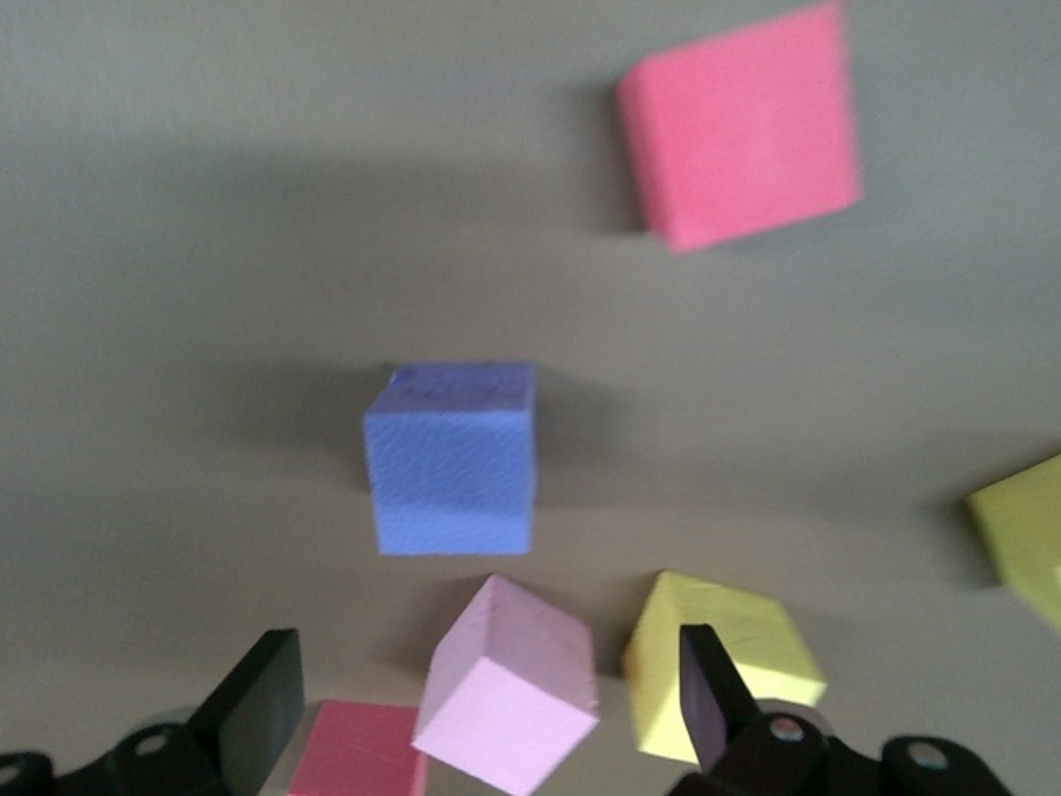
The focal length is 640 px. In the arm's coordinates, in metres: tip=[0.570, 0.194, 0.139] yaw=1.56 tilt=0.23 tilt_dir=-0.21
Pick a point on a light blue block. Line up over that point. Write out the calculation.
Light blue block: pixel (451, 423)
Where the gripper would land: (511, 494)
Offset right in the picture ~ -0.021 m
Offset up in the picture ~ 0.029 m
Picture right, in the arm's axes = (cos(yaw), sin(yaw)) = (cos(1.56), sin(1.56)) = (0.011, 1.000)
Picture up, in the arm's axes = (-sin(yaw), cos(yaw)) = (-1.000, 0.011)
Move = offset right * picture right + offset up * picture up = -0.021 * (0.011, 1.000) + 0.029 * (-1.000, 0.011) = (-0.029, -0.021) m
Target = tip + move = (0.570, 0.194) + (-0.029, -0.021) = (0.541, 0.173) m
Distance to move = sqrt((-0.029)**2 + (-0.021)**2) = 0.036 m
Already lined up (within 0.02 m)? 0.036 >= 0.02, so no
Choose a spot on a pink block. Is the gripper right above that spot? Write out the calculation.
Pink block: pixel (738, 120)
Where the gripper would land: (511, 494)
Offset right in the picture ~ 0.072 m
Offset up in the picture ~ 0.127 m
Picture right, in the arm's axes = (cos(yaw), sin(yaw)) = (cos(1.56), sin(1.56)) = (0.011, 1.000)
Picture up, in the arm's axes = (-sin(yaw), cos(yaw)) = (-1.000, 0.011)
Move = offset right * picture right + offset up * picture up = 0.072 * (0.011, 1.000) + 0.127 * (-1.000, 0.011) = (-0.126, 0.073) m
Target = tip + move = (0.570, 0.194) + (-0.126, 0.073) = (0.444, 0.267) m
Distance to move = sqrt((-0.126)**2 + 0.073**2) = 0.146 m
Lined up (within 0.02 m)? 0.146 >= 0.02, so no
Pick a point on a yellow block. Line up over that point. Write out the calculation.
Yellow block: pixel (756, 630)
Where the gripper would land: (511, 494)
Offset right in the picture ~ 0.109 m
Offset up in the picture ~ -0.090 m
Picture right, in the arm's axes = (cos(yaw), sin(yaw)) = (cos(1.56), sin(1.56)) = (0.011, 1.000)
Picture up, in the arm's axes = (-sin(yaw), cos(yaw)) = (-1.000, 0.011)
Move = offset right * picture right + offset up * picture up = 0.109 * (0.011, 1.000) + (-0.090) * (-1.000, 0.011) = (0.091, 0.108) m
Target = tip + move = (0.570, 0.194) + (0.091, 0.108) = (0.661, 0.302) m
Distance to move = sqrt(0.091**2 + 0.108**2) = 0.141 m
Already lined up (within 0.02 m)? 0.141 >= 0.02, so no
